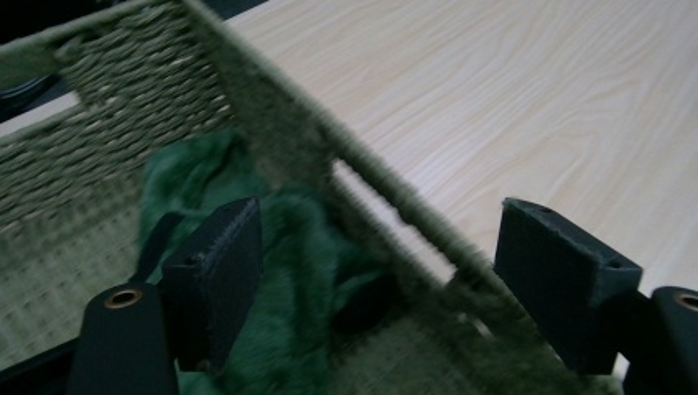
**Question:** Quick one: depth of the spot at pixel (506, 160)?
**Answer:** 29.3 cm

**Question:** Quick one: depth of the spot at pixel (300, 145)?
**Answer:** 19.6 cm

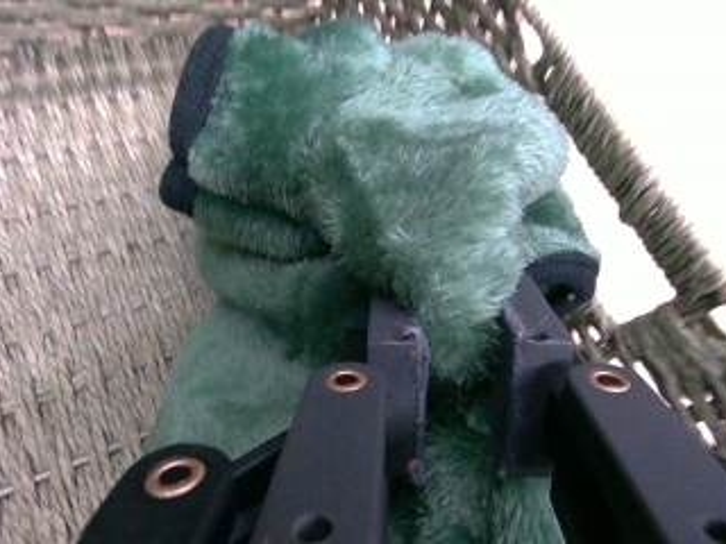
**Question:** Quick one: depth of the spot at pixel (697, 400)?
**Answer:** 13.8 cm

**Question:** Quick one: depth of the spot at pixel (10, 132)?
**Answer:** 21.9 cm

